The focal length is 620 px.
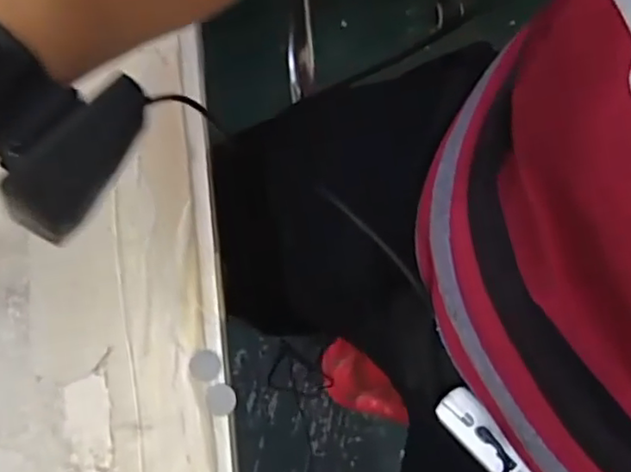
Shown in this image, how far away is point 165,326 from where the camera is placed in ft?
1.16

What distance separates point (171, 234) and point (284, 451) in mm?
782

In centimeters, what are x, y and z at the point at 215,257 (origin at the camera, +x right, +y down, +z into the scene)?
(-6.0, 1.3, 36.7)

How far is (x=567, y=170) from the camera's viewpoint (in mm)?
267

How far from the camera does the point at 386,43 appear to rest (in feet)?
4.04

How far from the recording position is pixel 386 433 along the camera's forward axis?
1078mm

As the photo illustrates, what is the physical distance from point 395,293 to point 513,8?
95.4 cm

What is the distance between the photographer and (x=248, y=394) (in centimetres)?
107.1

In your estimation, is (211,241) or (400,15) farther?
(400,15)

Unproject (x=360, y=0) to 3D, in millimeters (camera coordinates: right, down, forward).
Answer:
(90, -467, 1218)

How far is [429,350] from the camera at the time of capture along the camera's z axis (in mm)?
415

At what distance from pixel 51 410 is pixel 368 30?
1.06 m

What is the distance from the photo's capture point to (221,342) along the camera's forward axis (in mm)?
356

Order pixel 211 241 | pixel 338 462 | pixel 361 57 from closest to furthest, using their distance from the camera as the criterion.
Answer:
pixel 211 241 < pixel 338 462 < pixel 361 57

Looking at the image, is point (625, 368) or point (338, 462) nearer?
point (625, 368)

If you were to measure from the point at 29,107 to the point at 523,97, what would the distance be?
203 mm

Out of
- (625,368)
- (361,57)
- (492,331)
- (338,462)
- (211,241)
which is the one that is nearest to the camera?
(625,368)

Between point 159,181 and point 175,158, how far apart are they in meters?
0.02

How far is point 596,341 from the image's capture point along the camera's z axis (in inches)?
10.21

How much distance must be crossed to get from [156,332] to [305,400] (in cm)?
76.2

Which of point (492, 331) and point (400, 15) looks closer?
point (492, 331)

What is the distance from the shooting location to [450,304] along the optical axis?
1.170 feet

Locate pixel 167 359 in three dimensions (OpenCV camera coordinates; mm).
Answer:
(-85, 71, 352)
